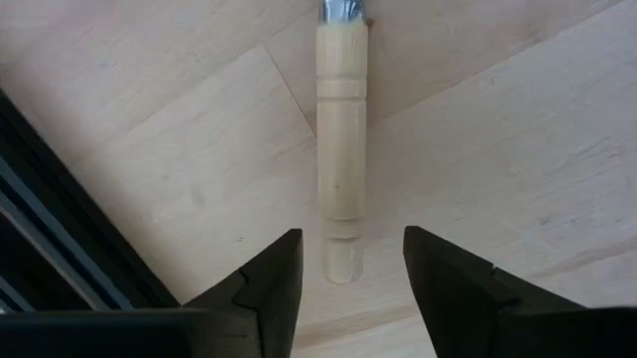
> What is the maximum extent of the wooden handle (m)? Return JSON.
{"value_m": 0.091}
> Jaw opening for the wooden handle (m)? Return JSON.
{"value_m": 0.016}
